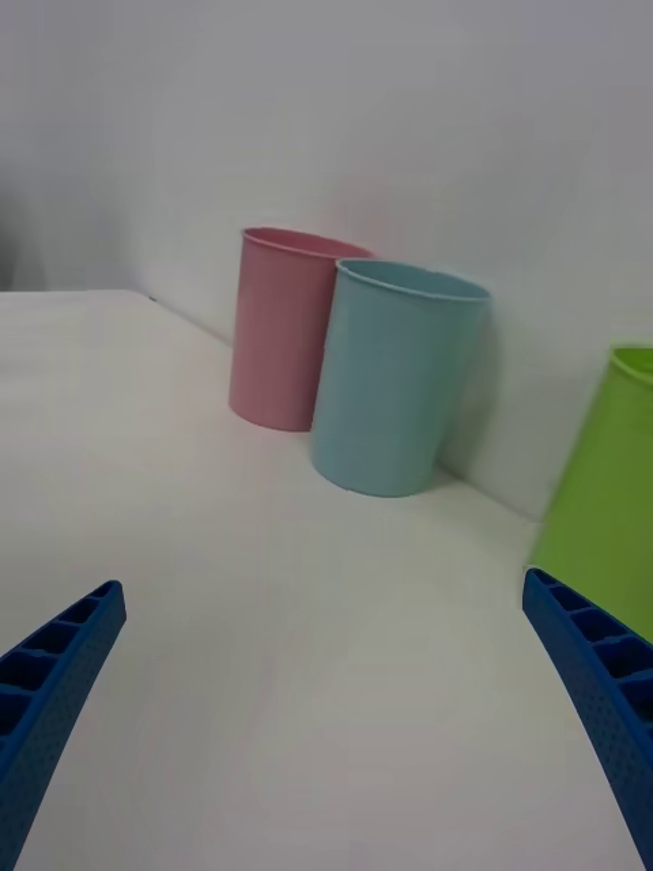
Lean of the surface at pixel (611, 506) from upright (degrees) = 2 degrees
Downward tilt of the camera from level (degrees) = 26 degrees
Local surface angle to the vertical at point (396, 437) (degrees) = 0 degrees
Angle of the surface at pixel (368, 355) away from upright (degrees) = 3 degrees
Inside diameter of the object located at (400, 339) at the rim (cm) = 15.0cm
